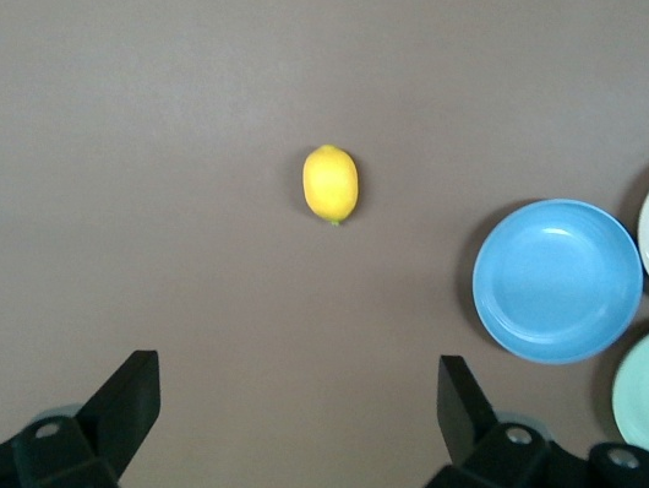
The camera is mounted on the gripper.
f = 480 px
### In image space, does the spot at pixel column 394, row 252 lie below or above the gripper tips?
above

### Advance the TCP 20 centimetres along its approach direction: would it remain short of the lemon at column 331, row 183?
yes

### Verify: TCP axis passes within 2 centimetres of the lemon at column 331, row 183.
no

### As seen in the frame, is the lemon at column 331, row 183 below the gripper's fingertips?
no

